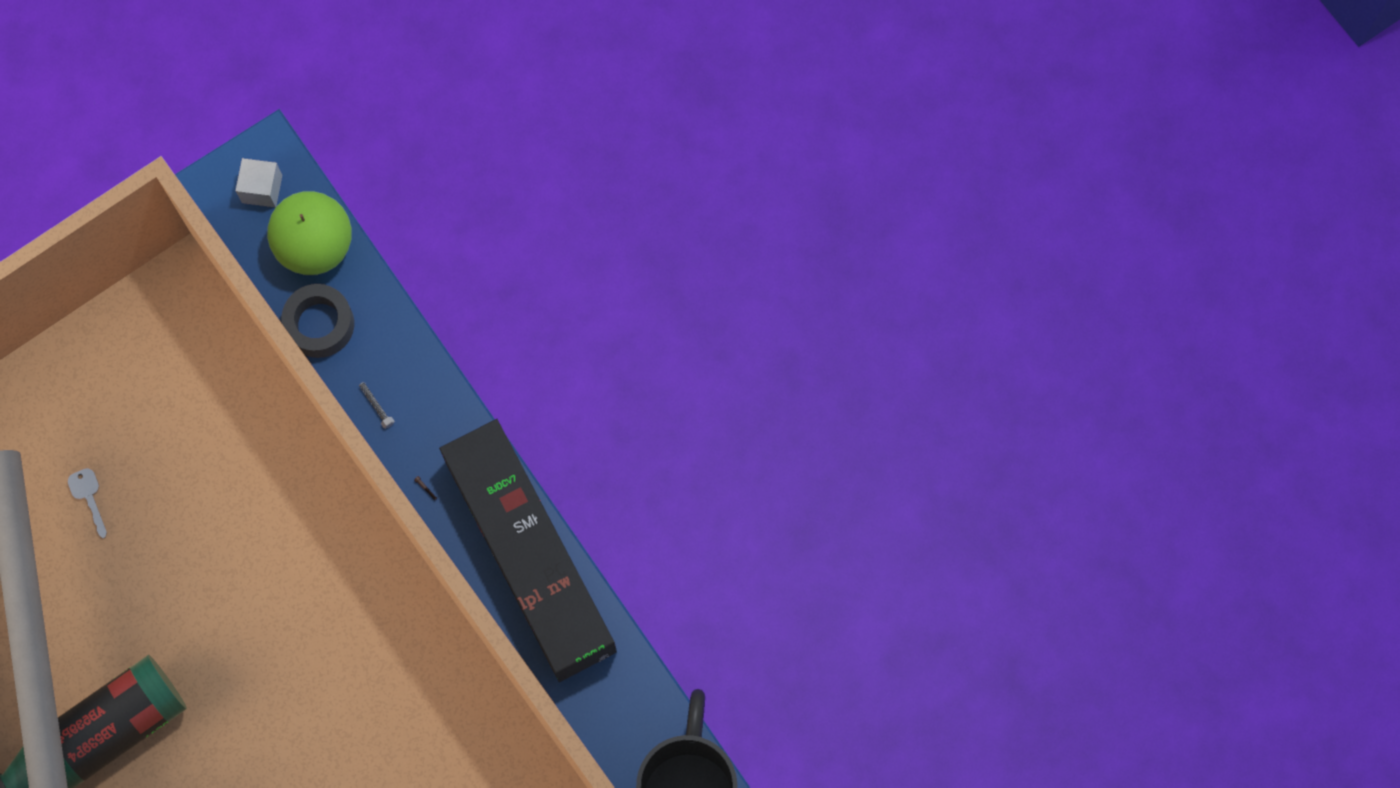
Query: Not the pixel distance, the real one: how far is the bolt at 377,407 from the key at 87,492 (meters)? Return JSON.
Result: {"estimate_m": 0.21}
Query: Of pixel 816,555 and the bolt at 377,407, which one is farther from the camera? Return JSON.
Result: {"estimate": "pixel 816,555"}
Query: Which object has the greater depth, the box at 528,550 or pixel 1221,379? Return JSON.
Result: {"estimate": "pixel 1221,379"}
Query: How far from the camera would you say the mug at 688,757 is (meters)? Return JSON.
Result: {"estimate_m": 1.73}
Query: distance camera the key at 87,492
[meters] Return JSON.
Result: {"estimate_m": 1.78}
